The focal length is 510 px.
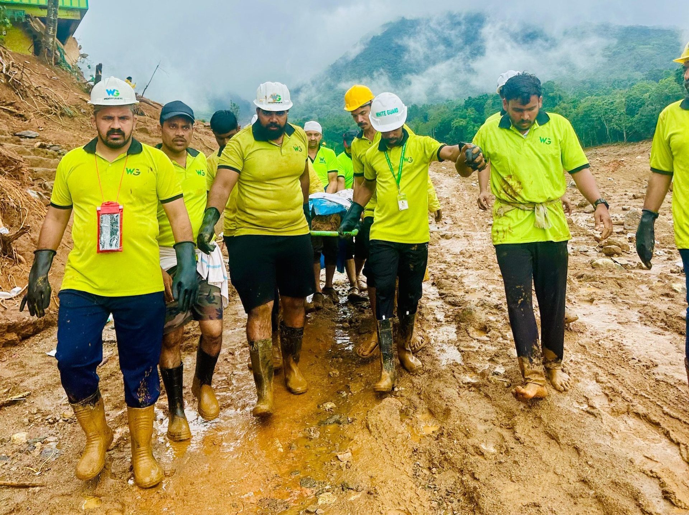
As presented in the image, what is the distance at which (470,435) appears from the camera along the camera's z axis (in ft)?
10.2

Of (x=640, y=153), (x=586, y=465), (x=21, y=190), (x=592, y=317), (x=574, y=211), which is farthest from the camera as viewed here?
(x=640, y=153)

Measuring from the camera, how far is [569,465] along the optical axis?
2.74 meters

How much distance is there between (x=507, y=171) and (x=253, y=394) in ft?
8.44

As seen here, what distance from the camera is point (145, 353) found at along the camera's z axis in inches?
114

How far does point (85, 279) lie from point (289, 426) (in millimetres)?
1667

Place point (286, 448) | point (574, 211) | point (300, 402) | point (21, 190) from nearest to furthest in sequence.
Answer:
point (286, 448)
point (300, 402)
point (21, 190)
point (574, 211)

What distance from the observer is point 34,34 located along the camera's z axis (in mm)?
17812

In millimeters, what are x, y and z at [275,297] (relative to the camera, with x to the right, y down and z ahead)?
(-567, 325, 4156)

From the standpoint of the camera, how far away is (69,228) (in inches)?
290

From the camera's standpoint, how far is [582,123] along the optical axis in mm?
21234

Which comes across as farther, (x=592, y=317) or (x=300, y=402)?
(x=592, y=317)

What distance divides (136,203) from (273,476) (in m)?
1.75

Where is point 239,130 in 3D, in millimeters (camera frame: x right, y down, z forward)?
(-910, -1096, 4375)

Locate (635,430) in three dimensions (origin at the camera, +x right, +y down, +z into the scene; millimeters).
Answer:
(1703, 1011, 2963)

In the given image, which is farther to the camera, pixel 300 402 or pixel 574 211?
pixel 574 211

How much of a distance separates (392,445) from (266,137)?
2190 millimetres

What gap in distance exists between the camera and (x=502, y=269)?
3.53 m

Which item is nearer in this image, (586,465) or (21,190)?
(586,465)

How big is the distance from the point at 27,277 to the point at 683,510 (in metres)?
6.33

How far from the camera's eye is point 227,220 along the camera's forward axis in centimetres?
373

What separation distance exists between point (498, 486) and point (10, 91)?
44.0 ft

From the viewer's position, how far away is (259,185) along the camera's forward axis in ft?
11.6
